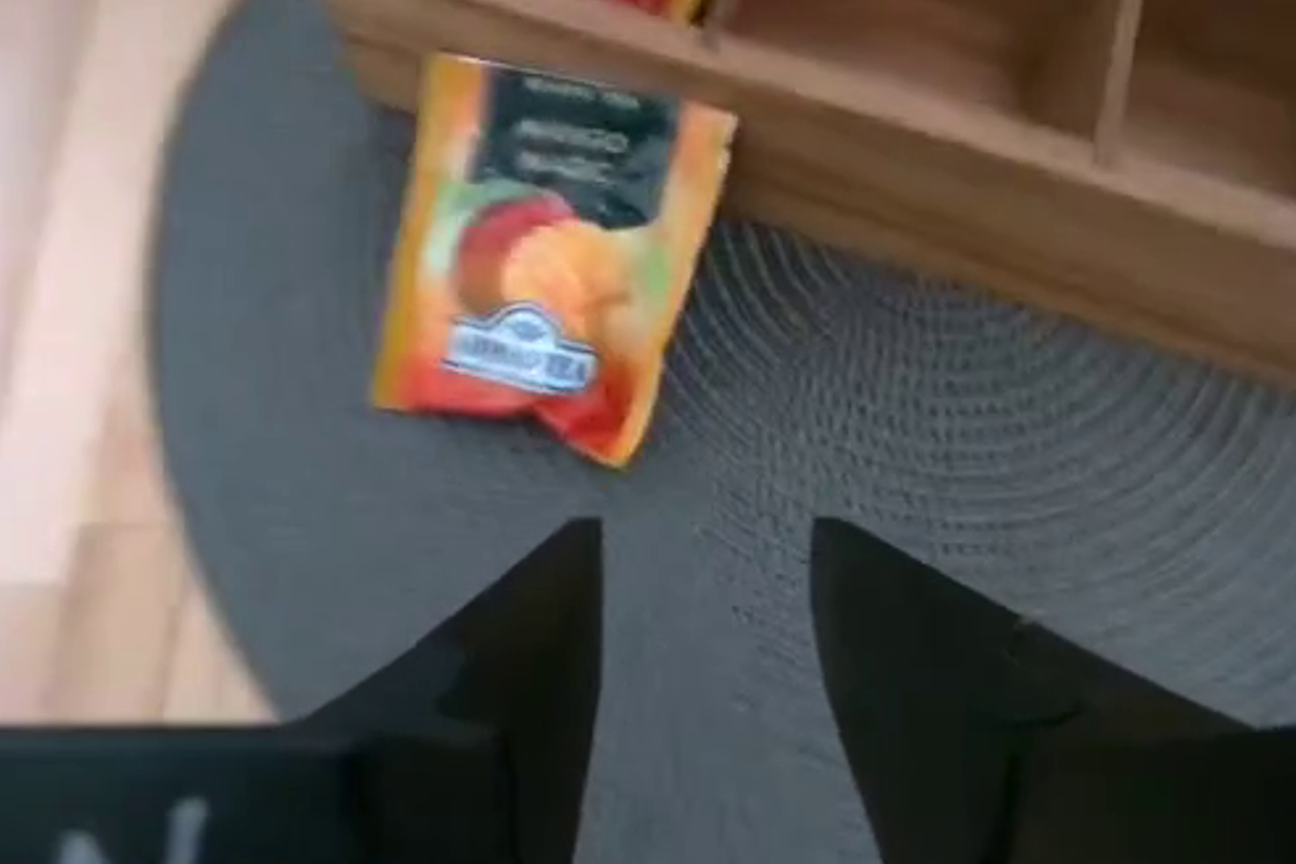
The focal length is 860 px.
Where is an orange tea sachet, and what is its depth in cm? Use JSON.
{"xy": [565, 167], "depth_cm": 17.8}
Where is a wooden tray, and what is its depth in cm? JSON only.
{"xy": [1115, 125], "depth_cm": 16.1}
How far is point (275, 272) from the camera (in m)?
0.20
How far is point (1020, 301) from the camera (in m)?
0.20
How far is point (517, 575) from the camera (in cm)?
8.7
